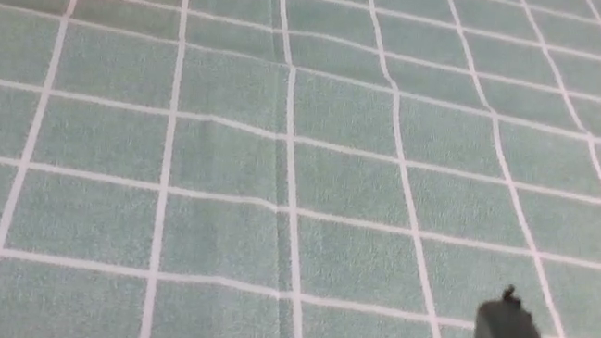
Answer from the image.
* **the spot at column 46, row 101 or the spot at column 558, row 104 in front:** The spot at column 46, row 101.
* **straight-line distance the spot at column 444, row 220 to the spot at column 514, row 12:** 19.1 centimeters.
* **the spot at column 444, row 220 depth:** 32.3 centimeters.
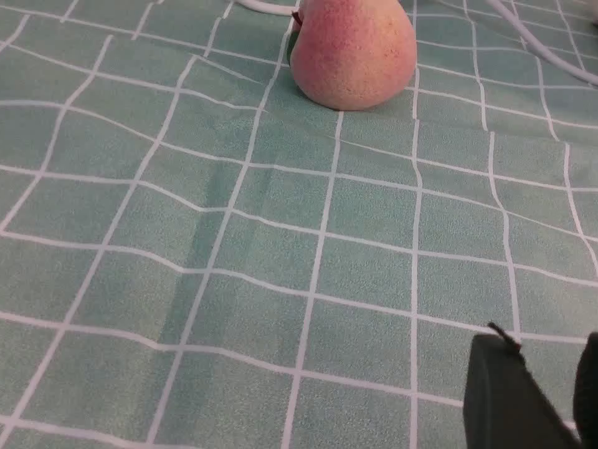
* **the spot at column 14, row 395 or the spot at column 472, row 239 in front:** The spot at column 14, row 395.
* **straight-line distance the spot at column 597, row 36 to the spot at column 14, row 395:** 49.2 centimeters.
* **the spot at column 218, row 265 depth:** 23.7 centimeters.
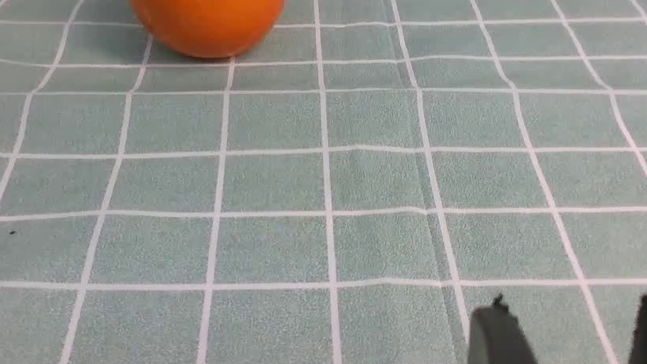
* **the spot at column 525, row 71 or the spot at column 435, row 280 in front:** The spot at column 435, row 280.
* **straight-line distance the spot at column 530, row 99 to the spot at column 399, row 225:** 11.4 centimeters.
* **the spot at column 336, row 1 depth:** 44.2 centimeters.
